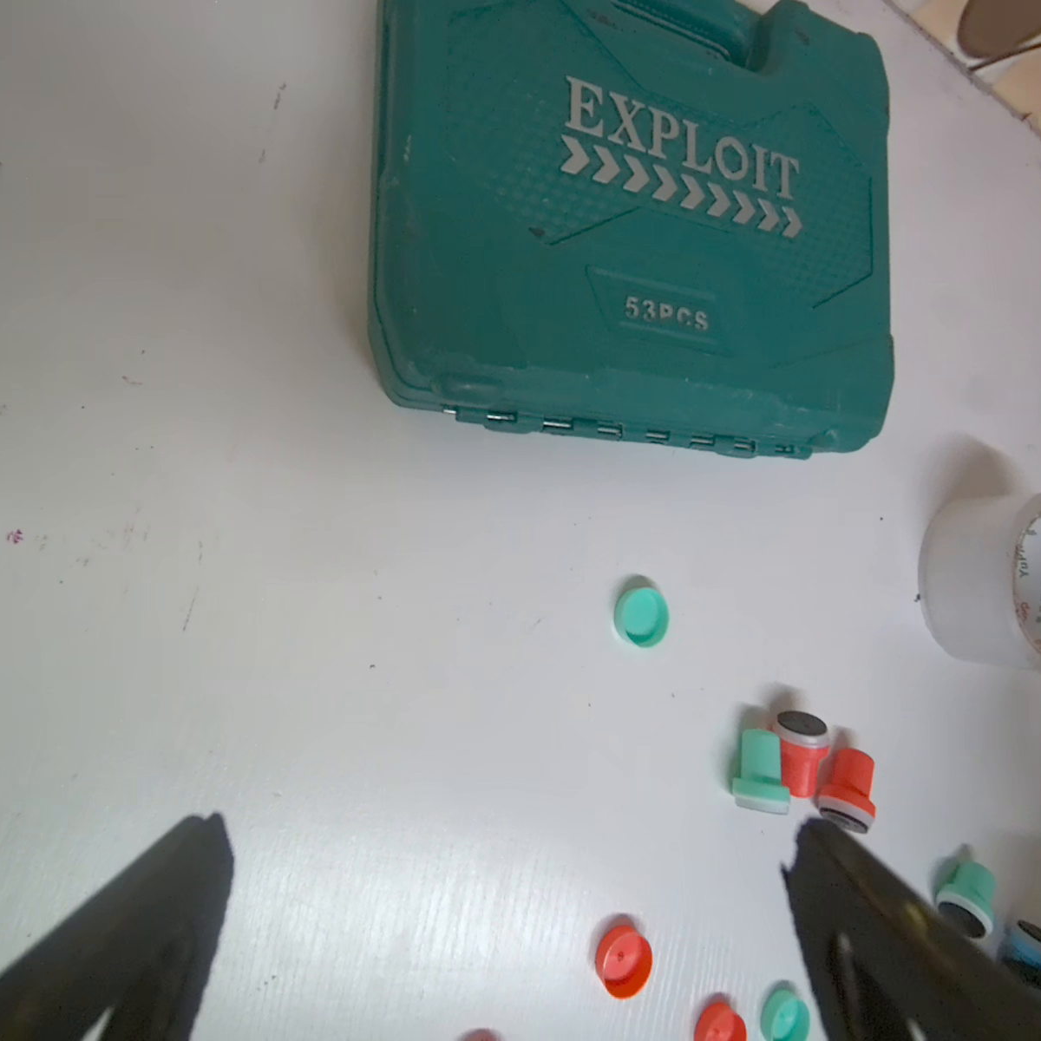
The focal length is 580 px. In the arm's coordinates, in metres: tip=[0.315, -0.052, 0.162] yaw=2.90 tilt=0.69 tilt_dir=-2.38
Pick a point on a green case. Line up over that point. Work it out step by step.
Green case: at (630, 272)
Where the gripper would land: (357, 690)
Gap right in the image ≈ 0.090 m
Gap up in the image ≈ 0.152 m
Image right, in the arm's axes = (cos(yaw), sin(yaw)) = (cos(2.90), sin(2.90)) = (-0.971, 0.239)
Image up, in the arm's axes = (-sin(yaw), cos(yaw)) = (-0.239, -0.971)
Move = gap right × image right + gap up × image up = 0.090 × (-0.971, 0.239) + 0.152 × (-0.239, -0.971) = (-0.124, -0.126) m
Goal = tip + move = (0.315, -0.052) + (-0.124, -0.126) = (0.191, -0.178) m
Distance to move = √((-0.124)² + (-0.126)²) = 0.177 m
Lined up already (within 0.02 m)? 0.177 ≥ 0.02, so no
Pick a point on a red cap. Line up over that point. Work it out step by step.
Red cap: at (625, 952)
Where the gripper would land: (357, 690)
Gap right in the image ≈ 0.123 m
Gap up in the image ≈ -0.120 m
Image right, in the arm's axes = (cos(yaw), sin(yaw)) = (cos(2.90), sin(2.90)) = (-0.971, 0.239)
Image up, in the arm's axes = (-sin(yaw), cos(yaw)) = (-0.239, -0.971)
Move = gap right × image right + gap up × image up = 0.123 × (-0.971, 0.239) + (-0.120) × (-0.239, -0.971) = (-0.091, 0.146) m
Goal = tip + move = (0.315, -0.052) + (-0.091, 0.146) = (0.224, 0.094) m
Distance to move = √((-0.091)² + 0.146²) = 0.172 m
Lined up already (within 0.02 m)? 0.172 ≥ 0.02, so no
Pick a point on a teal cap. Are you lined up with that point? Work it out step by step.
Teal cap: at (642, 609)
Where the gripper would land: (357, 690)
Gap right in the image ≈ 0.133 m
Gap up in the image ≈ 0.028 m
Image right, in the arm's axes = (cos(yaw), sin(yaw)) = (cos(2.90), sin(2.90)) = (-0.971, 0.239)
Image up, in the arm's axes = (-sin(yaw), cos(yaw)) = (-0.239, -0.971)
Move = gap right × image right + gap up × image up = 0.133 × (-0.971, 0.239) + 0.028 × (-0.239, -0.971) = (-0.136, 0.005) m
Goal = tip + move = (0.315, -0.052) + (-0.136, 0.005) = (0.179, -0.047) m
Distance to move = √((-0.136)² + 0.005²) = 0.136 m
Lined up (within 0.02 m)? 0.136 ≥ 0.02, so no
